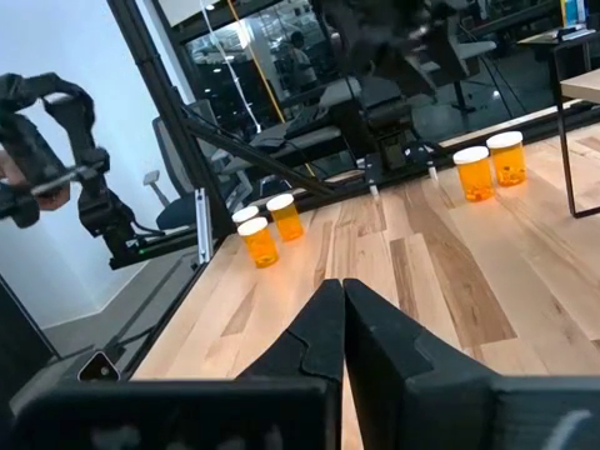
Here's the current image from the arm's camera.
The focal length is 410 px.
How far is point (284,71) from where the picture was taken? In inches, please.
~134.4 inches.

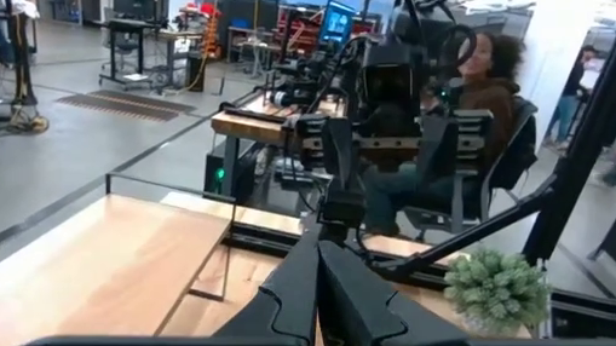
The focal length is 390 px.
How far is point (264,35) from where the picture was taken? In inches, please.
~196.9 inches.

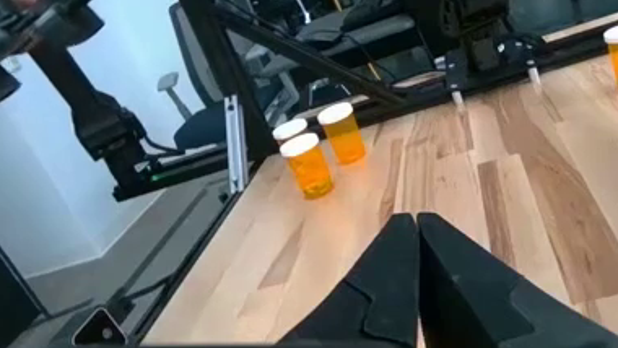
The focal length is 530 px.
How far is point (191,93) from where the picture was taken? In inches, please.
~121.2 inches.

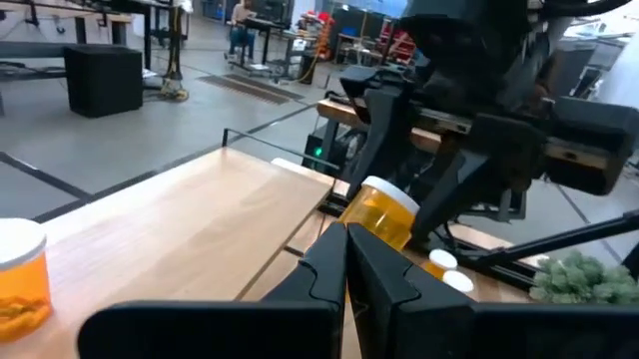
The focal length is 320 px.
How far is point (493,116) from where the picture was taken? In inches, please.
~7.5 inches.

